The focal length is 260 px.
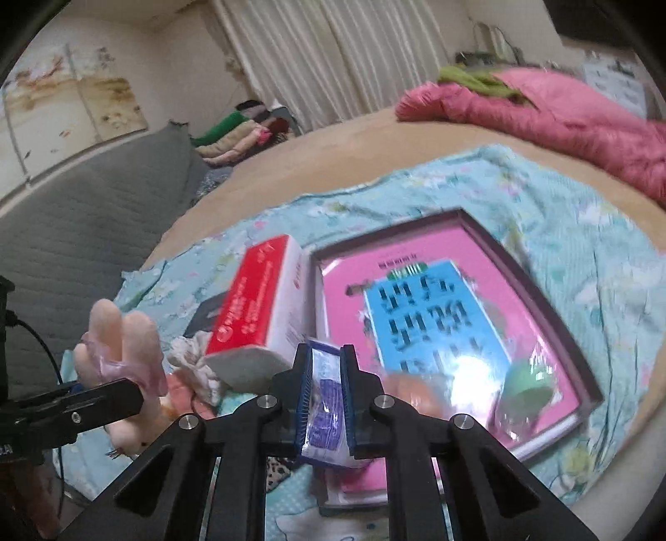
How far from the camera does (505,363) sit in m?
0.178

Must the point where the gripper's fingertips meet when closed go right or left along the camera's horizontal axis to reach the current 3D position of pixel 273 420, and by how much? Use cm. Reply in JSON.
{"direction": "left", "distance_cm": 1.9}

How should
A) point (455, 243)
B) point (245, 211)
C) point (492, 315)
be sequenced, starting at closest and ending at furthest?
point (492, 315)
point (455, 243)
point (245, 211)

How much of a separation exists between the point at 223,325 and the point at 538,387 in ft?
0.852

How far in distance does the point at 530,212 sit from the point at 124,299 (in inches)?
37.72

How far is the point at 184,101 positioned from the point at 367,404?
3.180m

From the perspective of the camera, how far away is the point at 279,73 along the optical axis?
193.6cm

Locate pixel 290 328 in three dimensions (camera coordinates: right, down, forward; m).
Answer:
(-0.034, 0.040, 0.228)

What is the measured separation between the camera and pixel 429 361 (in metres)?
0.211

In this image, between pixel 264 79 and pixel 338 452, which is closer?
pixel 338 452

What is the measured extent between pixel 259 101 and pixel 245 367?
282.8 centimetres

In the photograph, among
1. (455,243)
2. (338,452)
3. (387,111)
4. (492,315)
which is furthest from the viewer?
(387,111)

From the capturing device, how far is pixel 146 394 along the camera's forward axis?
0.097 meters

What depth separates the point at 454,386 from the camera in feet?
0.609

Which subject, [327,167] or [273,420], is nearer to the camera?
[273,420]

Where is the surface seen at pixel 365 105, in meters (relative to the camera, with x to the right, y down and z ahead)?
(0.399, -1.947, 2.269)

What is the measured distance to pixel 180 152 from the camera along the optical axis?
1.332 m

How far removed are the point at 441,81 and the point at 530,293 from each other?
40.05 inches

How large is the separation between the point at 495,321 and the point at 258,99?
9.455 feet

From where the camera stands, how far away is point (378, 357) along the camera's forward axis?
23.4 centimetres

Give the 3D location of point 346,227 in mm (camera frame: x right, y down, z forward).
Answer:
(33, -102, 447)

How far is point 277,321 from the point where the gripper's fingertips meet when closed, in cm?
9.6

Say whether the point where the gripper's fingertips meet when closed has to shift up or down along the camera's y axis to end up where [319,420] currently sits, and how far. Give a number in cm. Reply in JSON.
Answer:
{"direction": "down", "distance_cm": 1.9}

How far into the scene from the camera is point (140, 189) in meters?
0.942

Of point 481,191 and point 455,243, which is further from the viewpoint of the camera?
point 481,191

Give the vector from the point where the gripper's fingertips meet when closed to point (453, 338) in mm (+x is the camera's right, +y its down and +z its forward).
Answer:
(116, 14, 88)

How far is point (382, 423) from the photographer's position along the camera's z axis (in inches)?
2.86
